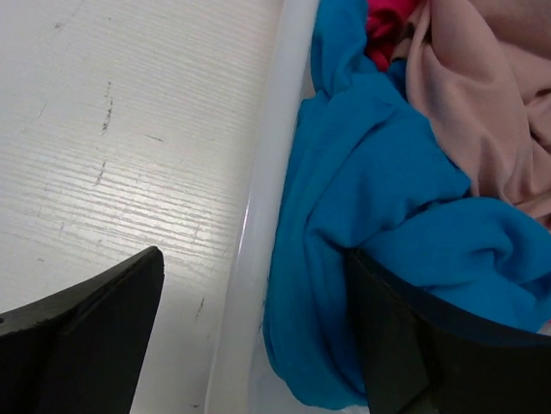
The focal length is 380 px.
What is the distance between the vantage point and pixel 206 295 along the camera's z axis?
230 mm

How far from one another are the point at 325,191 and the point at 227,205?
0.371 feet

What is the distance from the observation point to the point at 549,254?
163 mm

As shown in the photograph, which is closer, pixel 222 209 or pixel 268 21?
pixel 222 209

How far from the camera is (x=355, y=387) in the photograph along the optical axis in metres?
0.140

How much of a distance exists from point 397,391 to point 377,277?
3.2 centimetres

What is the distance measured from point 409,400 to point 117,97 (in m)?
0.234

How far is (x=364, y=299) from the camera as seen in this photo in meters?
0.120

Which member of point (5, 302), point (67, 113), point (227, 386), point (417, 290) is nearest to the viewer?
point (417, 290)

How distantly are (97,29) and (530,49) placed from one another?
0.250m

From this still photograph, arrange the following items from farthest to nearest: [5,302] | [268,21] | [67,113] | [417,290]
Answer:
[268,21], [67,113], [5,302], [417,290]

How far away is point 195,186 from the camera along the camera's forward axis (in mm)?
241

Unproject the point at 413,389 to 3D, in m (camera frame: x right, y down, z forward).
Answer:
(0.029, 0.039, 0.080)

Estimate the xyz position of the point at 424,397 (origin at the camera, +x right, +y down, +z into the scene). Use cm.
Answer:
(3.0, 3.8, 7.5)

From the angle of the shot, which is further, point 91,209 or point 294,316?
point 91,209

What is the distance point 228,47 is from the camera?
26.2cm

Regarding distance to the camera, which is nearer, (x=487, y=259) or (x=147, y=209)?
(x=487, y=259)

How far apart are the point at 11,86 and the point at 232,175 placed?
0.146 m

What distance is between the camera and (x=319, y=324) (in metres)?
0.137

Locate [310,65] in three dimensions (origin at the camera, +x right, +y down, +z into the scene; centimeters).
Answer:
(1.5, -6.0, 16.3)

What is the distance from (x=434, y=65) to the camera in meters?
0.176

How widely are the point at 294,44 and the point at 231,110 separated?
10.9 cm

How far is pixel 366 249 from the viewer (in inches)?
5.39
